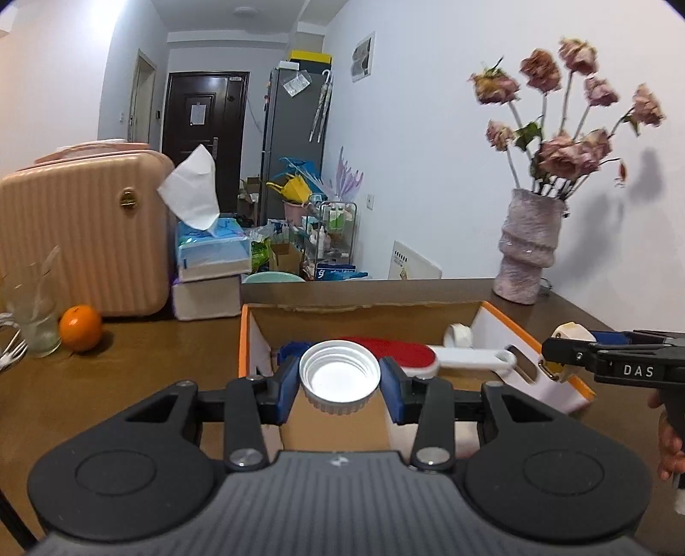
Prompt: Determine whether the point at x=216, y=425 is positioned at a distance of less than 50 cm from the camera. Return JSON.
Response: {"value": true}

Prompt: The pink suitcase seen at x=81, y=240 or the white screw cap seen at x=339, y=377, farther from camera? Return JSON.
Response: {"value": "pink suitcase"}

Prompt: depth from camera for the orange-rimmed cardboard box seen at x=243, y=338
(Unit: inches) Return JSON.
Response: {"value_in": 11.0}

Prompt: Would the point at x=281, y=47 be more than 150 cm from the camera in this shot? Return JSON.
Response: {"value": true}

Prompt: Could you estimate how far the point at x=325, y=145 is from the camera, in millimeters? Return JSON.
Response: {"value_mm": 2711}

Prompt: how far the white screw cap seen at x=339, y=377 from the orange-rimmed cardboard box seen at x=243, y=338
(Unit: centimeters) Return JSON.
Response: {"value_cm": 16.2}

